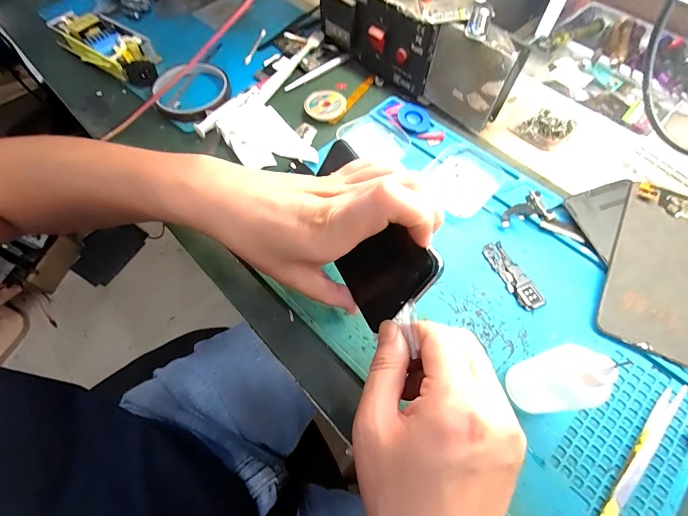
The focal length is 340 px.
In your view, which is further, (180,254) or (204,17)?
(180,254)

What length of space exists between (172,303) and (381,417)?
42.42 inches

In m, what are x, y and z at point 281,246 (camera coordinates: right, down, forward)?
(-0.037, -0.007, 0.201)

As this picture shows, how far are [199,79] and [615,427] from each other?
51.0 cm

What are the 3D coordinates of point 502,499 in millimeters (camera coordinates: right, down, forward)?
(75, 115, 159)

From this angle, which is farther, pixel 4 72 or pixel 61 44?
pixel 4 72

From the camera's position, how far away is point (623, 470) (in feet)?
0.711

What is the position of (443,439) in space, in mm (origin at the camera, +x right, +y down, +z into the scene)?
(44, 81, 149)

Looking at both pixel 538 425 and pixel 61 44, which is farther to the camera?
pixel 61 44

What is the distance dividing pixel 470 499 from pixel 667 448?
0.178 meters

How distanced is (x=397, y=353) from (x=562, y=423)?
13.8cm

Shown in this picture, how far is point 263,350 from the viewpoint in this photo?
0.447 metres

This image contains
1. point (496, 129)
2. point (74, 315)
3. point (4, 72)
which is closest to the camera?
point (496, 129)

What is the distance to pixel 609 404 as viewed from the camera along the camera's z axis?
0.237 m

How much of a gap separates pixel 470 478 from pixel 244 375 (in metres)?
0.345

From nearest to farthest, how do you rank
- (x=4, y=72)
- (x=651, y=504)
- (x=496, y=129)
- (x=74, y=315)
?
(x=651, y=504), (x=496, y=129), (x=4, y=72), (x=74, y=315)

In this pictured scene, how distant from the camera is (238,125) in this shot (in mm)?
361

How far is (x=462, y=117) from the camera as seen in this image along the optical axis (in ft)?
1.201

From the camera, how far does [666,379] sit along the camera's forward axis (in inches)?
9.60

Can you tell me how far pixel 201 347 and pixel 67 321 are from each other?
0.864 m

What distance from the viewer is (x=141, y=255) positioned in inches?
44.06

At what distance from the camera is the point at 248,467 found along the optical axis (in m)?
0.383

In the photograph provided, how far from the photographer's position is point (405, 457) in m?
0.154
